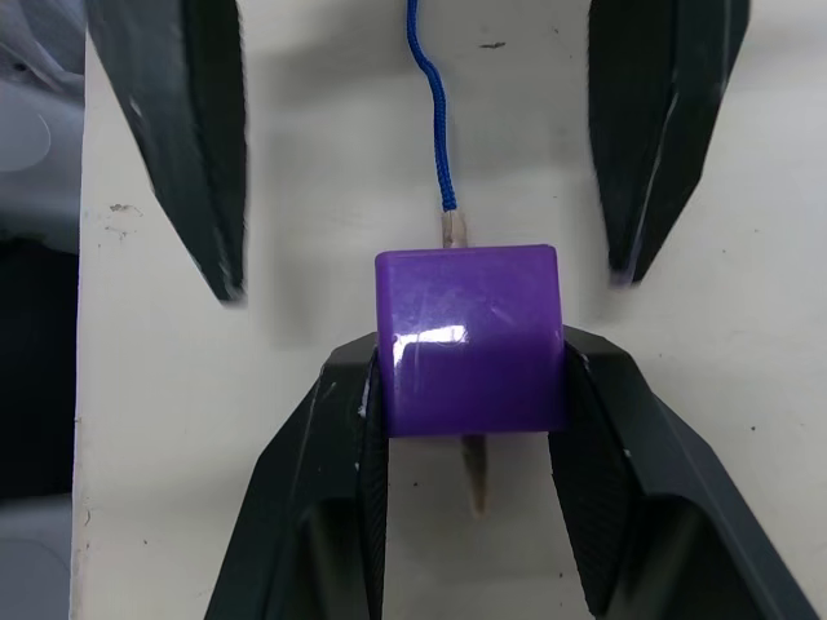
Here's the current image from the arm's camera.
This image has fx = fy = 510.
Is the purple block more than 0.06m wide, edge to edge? no
